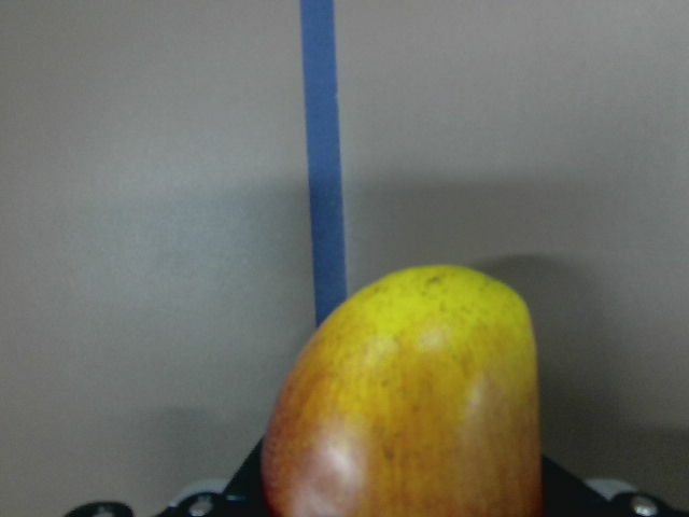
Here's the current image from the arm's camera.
**Okay, pixel x=269, y=207 versus pixel x=422, y=481: which one's closer to the camera?
Options: pixel x=422, y=481 | pixel x=269, y=207**
pixel x=422, y=481

**Okay, pixel x=324, y=372 versus pixel x=277, y=315: which one's closer to the camera?
Options: pixel x=324, y=372 | pixel x=277, y=315**
pixel x=324, y=372

**Okay, pixel x=425, y=395 versus pixel x=137, y=187: which one's closer to the camera?
Options: pixel x=425, y=395 | pixel x=137, y=187**
pixel x=425, y=395

**the depth at pixel x=406, y=337?
Options: 10.5 centimetres | 5.2 centimetres**
10.5 centimetres

